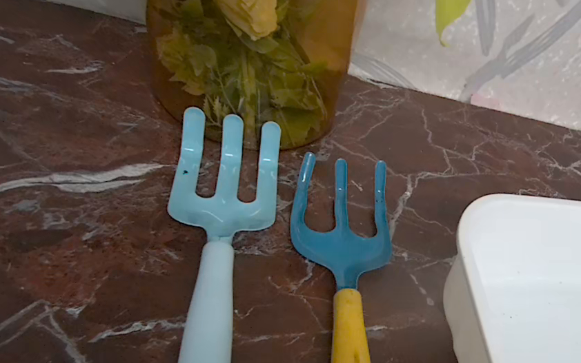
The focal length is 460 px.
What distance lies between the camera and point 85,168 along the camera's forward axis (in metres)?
0.353

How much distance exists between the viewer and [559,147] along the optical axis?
477 mm

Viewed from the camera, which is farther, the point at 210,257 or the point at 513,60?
the point at 513,60

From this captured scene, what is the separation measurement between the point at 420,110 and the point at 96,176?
28.9cm

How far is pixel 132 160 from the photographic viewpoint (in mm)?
364

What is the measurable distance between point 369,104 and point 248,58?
148 mm

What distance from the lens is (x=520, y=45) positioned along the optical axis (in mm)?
500

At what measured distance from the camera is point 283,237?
0.334m

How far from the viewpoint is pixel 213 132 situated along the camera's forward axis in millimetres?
383

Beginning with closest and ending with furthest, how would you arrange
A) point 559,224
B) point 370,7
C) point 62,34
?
point 559,224 → point 62,34 → point 370,7

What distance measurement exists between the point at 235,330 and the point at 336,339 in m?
0.058

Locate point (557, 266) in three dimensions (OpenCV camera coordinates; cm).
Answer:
(21.4, 6.3, 33.1)

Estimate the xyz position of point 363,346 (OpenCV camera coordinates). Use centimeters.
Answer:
(4.1, 8.8, 25.7)

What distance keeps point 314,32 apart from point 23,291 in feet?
0.735

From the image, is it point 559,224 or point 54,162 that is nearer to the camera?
point 559,224

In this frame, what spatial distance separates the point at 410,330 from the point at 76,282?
0.624ft

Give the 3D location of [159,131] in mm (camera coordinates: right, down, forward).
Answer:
(-87, -32, 388)

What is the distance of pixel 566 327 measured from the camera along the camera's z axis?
300mm

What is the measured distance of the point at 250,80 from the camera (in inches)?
14.70

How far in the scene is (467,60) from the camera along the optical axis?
0.515 metres

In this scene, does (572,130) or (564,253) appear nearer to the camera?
(564,253)

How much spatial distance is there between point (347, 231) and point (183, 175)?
0.115 meters

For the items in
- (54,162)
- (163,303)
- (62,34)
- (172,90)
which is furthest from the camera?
(62,34)
